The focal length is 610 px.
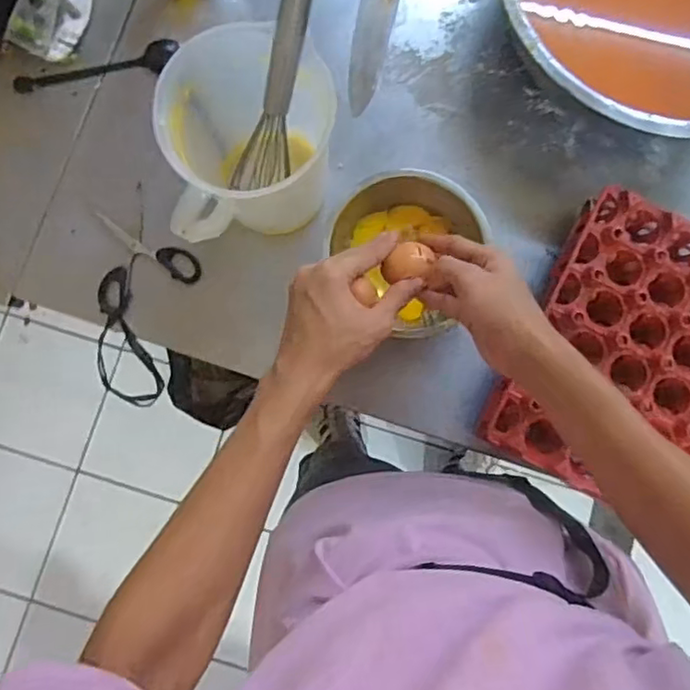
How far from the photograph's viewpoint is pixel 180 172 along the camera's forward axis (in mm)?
494

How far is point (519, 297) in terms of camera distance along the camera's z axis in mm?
474

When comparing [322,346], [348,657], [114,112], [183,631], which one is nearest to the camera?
[348,657]

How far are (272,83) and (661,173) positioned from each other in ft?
1.54

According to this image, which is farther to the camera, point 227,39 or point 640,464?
point 227,39

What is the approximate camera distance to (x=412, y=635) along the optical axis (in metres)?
0.34

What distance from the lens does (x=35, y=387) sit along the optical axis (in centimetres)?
161.4

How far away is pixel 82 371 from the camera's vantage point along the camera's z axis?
162.5 cm

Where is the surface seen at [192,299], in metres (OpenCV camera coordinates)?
(-0.174, -0.055, 0.707)

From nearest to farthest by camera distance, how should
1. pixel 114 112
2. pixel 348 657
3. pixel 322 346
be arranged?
1. pixel 348 657
2. pixel 322 346
3. pixel 114 112

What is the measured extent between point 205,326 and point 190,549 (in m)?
0.33

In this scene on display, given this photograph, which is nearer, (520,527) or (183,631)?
(183,631)

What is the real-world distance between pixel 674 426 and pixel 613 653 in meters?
0.31

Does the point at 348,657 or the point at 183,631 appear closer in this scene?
the point at 348,657

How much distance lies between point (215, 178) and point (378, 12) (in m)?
0.30

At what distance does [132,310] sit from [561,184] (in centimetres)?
52.1

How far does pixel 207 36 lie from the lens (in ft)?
1.66

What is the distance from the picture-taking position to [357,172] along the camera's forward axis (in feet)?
2.31

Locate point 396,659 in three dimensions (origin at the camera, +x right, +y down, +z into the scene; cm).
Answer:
(2.6, 15.7, 32.9)

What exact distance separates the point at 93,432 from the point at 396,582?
1414 mm

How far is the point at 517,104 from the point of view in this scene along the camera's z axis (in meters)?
0.70

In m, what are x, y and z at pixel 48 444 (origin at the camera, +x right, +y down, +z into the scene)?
(-0.750, 0.243, 1.618)

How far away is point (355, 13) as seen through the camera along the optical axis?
27.62 inches
